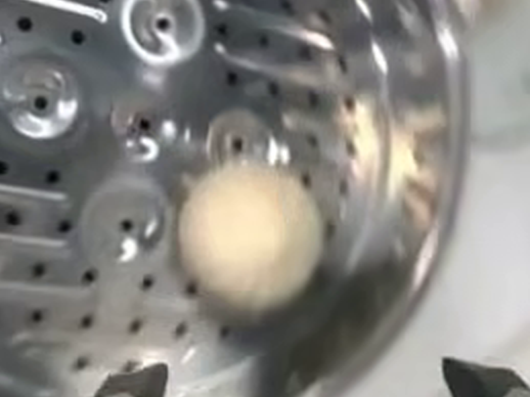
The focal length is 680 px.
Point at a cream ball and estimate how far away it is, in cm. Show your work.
Position in the image: (248, 236)
Edge pixels: (180, 210), (315, 264)
Size in pixels = √((315 - 180)² + (264 - 210)²) = 145 px
Physical size ≈ 7.2 cm
Distance from the camera = focal length × physical size / size in pixels = 680 × 7.2 / 145 = 33.8 cm
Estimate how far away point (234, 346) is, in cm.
36.5
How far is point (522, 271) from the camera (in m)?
0.628
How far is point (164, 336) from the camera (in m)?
0.355
